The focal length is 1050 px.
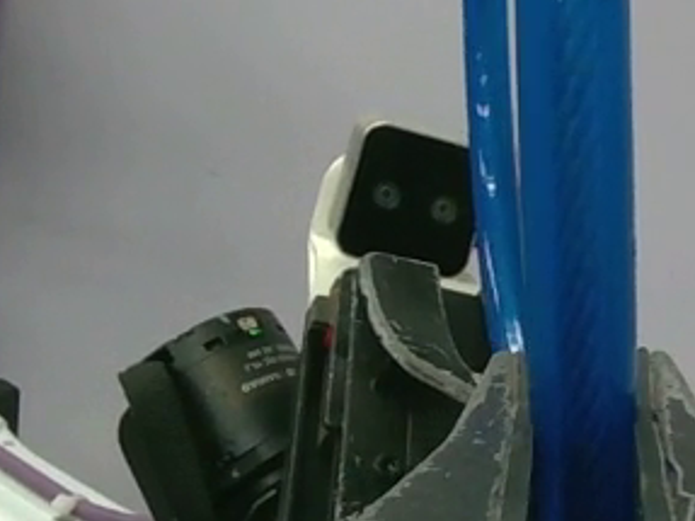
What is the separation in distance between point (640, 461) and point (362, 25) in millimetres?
605

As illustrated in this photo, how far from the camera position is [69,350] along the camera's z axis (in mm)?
769

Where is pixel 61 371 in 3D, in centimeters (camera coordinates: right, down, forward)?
(-18.5, 7.5, 77.3)

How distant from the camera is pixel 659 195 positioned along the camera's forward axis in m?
0.662

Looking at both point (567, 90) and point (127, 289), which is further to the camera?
point (127, 289)

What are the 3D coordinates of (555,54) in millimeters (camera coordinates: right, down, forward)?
(21, -21, 106)

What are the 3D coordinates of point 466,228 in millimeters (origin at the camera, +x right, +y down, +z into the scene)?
(37, -10, 323)

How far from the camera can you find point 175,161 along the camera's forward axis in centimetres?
72.7

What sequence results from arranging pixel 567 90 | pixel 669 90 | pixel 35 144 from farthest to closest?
pixel 35 144
pixel 669 90
pixel 567 90

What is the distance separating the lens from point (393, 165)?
0.318 metres

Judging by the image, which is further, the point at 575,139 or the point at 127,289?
the point at 127,289

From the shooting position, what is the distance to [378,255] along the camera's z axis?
0.953ft

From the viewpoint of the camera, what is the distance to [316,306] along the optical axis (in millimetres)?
301

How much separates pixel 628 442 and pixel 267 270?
0.621 m

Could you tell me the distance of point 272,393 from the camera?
351 millimetres

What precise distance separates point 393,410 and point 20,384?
56.6 centimetres

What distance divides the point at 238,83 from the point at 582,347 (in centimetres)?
61.8

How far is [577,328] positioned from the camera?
10.9 centimetres

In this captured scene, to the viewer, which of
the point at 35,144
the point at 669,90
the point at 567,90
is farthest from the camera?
the point at 35,144

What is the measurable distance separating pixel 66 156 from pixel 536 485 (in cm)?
66.6

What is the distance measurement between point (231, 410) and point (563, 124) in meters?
0.258

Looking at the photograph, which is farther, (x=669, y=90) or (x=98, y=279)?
(x=98, y=279)

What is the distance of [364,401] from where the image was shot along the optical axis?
0.267 meters
